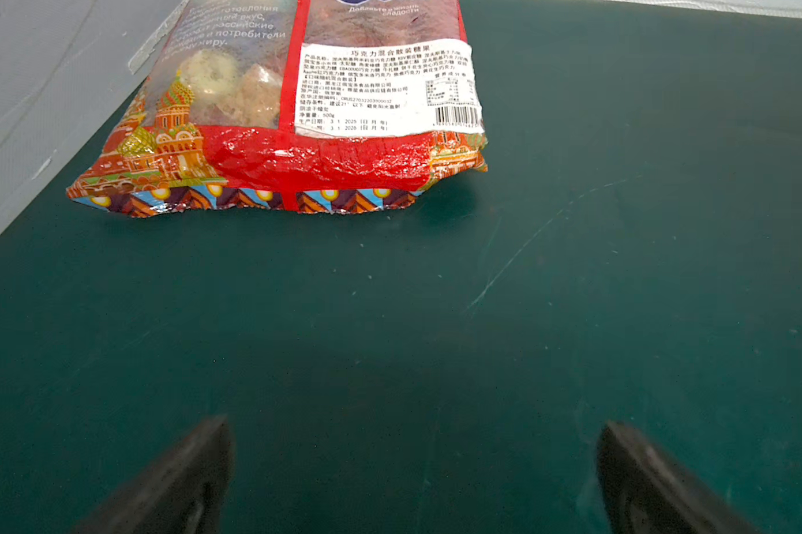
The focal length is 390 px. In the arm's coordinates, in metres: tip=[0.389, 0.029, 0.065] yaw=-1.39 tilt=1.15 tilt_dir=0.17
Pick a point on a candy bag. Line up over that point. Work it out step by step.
Candy bag: pixel (299, 67)
Where the gripper would land: (415, 485)
Error right in the image ≈ -0.064 m
Error up in the image ≈ 0.178 m
Image right, in the arm's axes = (cos(yaw), sin(yaw)) = (cos(-1.39), sin(-1.39)) = (0.180, -0.984)
Image up, in the arm's axes = (-sin(yaw), cos(yaw)) = (0.984, 0.180)
Move = error right * image right + error up * image up = -0.064 * (0.180, -0.984) + 0.178 * (0.984, 0.180) = (0.164, 0.095) m
Goal = tip + move = (0.389, 0.029) + (0.164, 0.095) = (0.553, 0.124) m
Distance to move = sqrt(0.164^2 + 0.095^2) = 0.190 m
Lined up already (within 0.02 m)? 0.190 >= 0.02, so no
